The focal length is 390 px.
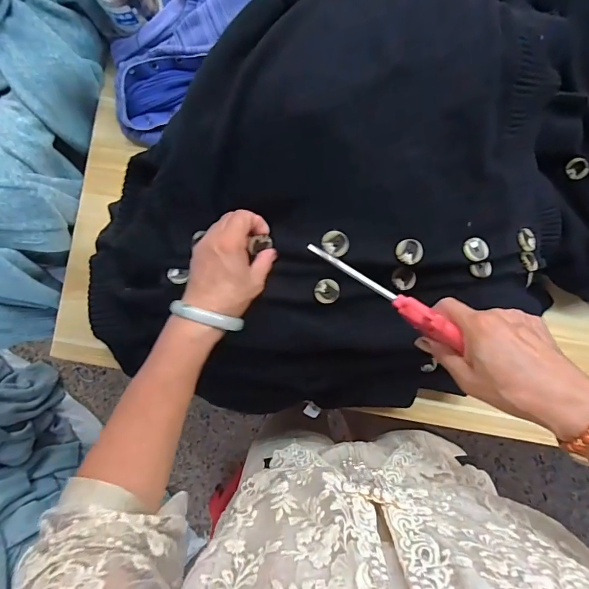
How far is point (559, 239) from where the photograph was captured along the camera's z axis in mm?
506

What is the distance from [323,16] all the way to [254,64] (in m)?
0.086

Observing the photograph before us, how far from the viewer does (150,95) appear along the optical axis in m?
0.549

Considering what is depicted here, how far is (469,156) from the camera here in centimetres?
39.2

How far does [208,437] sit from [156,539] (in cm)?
104.4

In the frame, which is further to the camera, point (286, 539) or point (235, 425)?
point (235, 425)

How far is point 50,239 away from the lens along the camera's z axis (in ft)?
1.820

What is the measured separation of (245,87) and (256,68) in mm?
22

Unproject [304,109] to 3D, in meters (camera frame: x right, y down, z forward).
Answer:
(0.009, -0.181, 0.369)

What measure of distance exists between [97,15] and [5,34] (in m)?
0.122

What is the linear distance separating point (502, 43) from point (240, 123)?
270mm

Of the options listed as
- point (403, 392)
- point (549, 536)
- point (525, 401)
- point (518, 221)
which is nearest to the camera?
point (525, 401)

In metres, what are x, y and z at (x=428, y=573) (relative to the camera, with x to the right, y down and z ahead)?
(0.075, 0.156, 0.235)

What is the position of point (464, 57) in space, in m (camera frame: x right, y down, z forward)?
(0.167, -0.235, 0.371)

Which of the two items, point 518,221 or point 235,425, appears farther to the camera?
point 235,425

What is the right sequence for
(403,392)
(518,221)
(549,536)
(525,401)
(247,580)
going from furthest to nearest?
(403,392), (518,221), (549,536), (525,401), (247,580)

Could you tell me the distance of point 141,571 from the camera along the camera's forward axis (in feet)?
0.914

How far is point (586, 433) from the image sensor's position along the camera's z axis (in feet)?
0.926

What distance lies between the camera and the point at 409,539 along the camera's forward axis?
266 mm

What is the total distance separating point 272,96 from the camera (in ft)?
1.185

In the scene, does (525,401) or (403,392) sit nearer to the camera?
(525,401)

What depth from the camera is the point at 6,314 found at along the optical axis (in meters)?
0.595

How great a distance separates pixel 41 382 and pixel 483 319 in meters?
1.408
